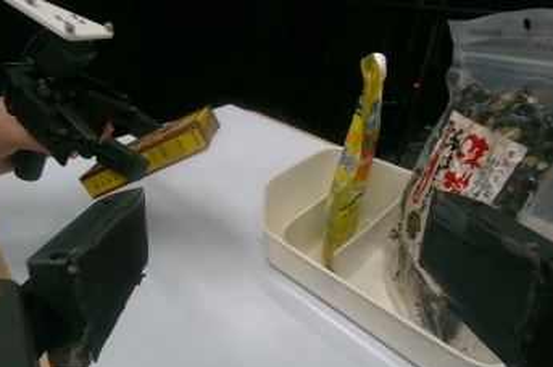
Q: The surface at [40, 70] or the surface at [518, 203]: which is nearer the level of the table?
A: the surface at [518, 203]
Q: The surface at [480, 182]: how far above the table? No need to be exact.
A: around 15 centimetres
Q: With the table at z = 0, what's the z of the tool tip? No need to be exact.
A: around 20 centimetres
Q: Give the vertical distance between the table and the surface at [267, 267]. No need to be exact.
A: around 0 centimetres
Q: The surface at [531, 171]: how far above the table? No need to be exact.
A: around 17 centimetres
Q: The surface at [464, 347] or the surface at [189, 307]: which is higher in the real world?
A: the surface at [464, 347]
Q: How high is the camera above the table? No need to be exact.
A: around 27 centimetres
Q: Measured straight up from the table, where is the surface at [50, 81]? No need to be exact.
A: around 19 centimetres
